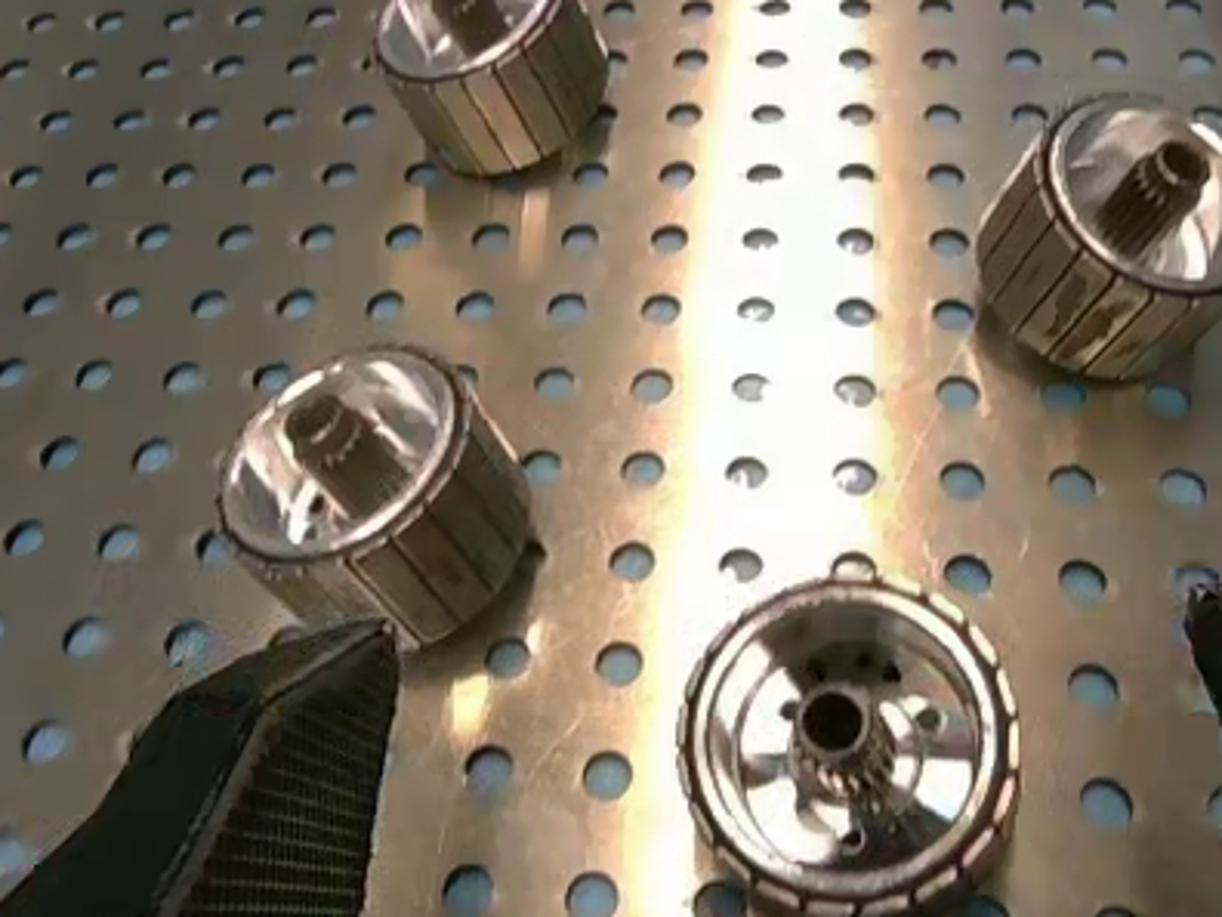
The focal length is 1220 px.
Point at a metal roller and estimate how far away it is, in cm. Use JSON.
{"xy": [371, 498], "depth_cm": 14.3}
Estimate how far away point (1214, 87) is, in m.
0.20
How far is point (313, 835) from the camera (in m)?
0.08
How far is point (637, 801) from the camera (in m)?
0.14
